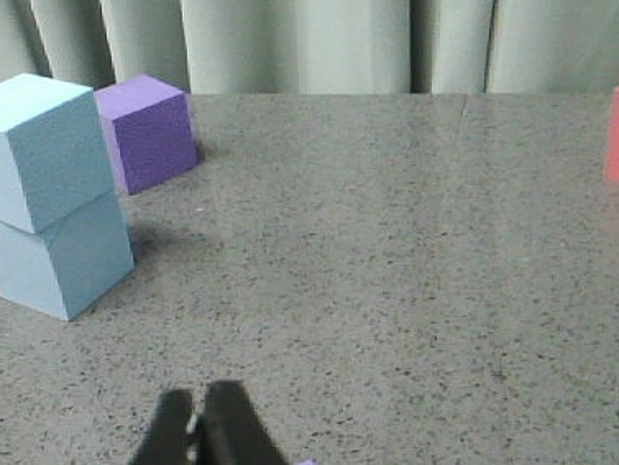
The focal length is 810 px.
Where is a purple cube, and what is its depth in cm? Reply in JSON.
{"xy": [145, 117], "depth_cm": 56.0}
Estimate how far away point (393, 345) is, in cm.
40.1
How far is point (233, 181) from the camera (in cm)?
57.1
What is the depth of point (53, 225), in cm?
43.1
